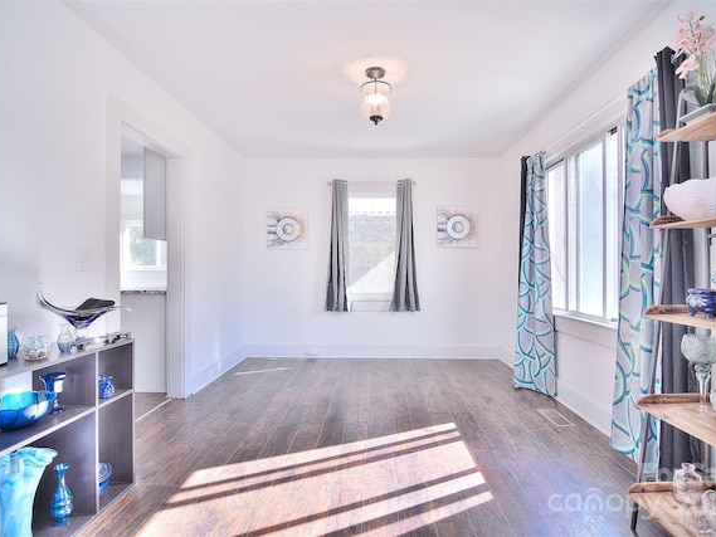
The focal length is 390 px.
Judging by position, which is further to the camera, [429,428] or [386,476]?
[429,428]

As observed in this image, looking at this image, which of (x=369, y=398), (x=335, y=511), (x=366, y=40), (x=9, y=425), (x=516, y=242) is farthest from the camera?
(x=516, y=242)

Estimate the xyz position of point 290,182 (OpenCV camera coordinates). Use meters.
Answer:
(-0.86, -1.09, 5.02)

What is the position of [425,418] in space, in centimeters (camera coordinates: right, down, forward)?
(52, 114, 297)

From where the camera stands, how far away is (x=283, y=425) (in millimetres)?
2862

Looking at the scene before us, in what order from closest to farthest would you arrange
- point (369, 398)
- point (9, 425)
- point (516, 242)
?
1. point (9, 425)
2. point (369, 398)
3. point (516, 242)

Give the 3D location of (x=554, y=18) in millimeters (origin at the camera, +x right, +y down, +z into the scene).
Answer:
(1101, -1402, 2163)

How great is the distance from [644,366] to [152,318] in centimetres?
372

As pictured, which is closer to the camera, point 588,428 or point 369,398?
point 588,428

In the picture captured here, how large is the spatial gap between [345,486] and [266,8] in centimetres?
259

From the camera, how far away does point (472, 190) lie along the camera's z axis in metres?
4.90

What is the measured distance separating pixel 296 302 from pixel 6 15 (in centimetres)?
369

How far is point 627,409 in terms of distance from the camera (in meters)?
2.24

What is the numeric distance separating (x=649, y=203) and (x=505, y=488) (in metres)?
1.68

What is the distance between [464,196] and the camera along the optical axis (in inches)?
193

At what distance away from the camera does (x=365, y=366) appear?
4.50 meters

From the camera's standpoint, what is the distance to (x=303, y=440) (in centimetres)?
260

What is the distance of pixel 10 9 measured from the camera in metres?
1.79

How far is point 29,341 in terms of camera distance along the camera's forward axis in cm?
159

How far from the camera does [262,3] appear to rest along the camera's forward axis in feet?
6.89

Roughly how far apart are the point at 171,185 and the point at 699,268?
12.1 ft

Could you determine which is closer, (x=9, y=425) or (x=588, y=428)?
(x=9, y=425)

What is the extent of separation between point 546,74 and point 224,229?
11.1 feet
